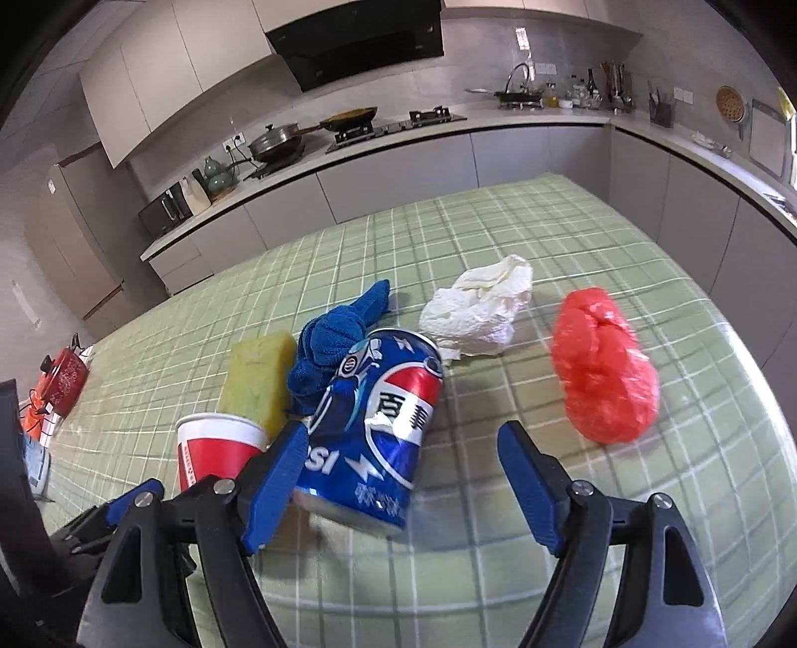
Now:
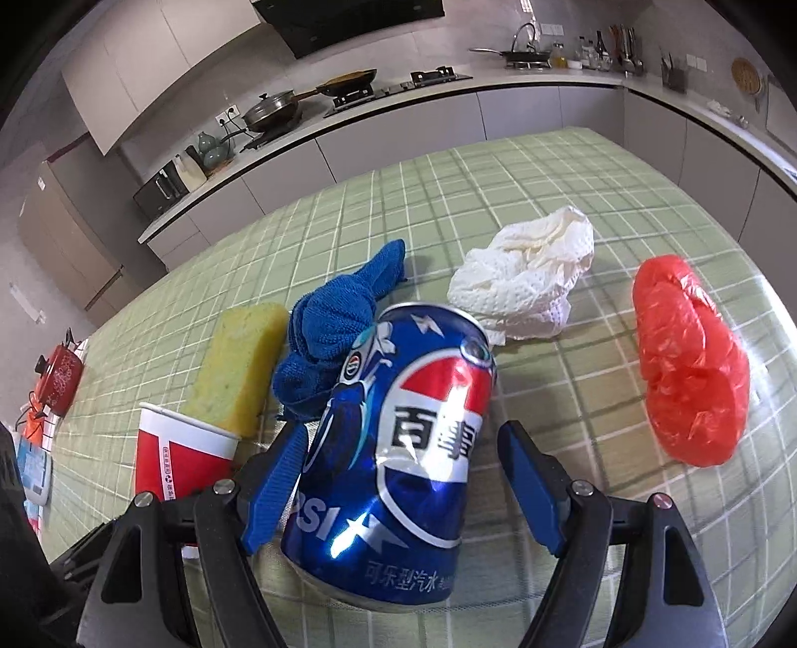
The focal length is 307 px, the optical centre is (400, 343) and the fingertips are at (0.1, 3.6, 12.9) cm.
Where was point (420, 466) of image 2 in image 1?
[393, 428]
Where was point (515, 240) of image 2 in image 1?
[472, 281]
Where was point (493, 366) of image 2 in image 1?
[444, 376]
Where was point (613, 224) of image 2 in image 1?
[564, 264]
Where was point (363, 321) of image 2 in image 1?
[355, 339]
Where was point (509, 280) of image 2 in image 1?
[462, 311]
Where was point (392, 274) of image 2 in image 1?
[379, 307]
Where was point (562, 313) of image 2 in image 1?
[505, 336]
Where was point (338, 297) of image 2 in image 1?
[338, 321]
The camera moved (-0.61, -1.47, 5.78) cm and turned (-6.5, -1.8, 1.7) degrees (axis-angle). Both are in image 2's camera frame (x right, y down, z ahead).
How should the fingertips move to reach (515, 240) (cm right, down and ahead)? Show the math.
Match in image 1: (472, 281)
Lens distortion: too large to triangulate
Estimated depth: about 15.9 cm
Right of the camera: about 6.6 cm
Down from the camera: about -5.8 cm
From the fingertips = (right, down, depth) - fingertips = (6.6, -5.8, 15.9) - (0.1, 3.6, 12.9) = (6.5, -9.4, 3.0) cm
Would the fingertips close on that exact spot? no
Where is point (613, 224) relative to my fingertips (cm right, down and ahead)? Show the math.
Match in image 1: (564, 264)
Lens distortion: too large to triangulate
Estimated depth: about 18.5 cm
Right of the camera: about 16.9 cm
Down from the camera: about -9.4 cm
From the fingertips = (right, down, depth) - fingertips = (16.9, -9.4, 18.5) - (0.1, 3.6, 12.9) = (16.8, -13.0, 5.6) cm
Would the fingertips close on that exact spot? no
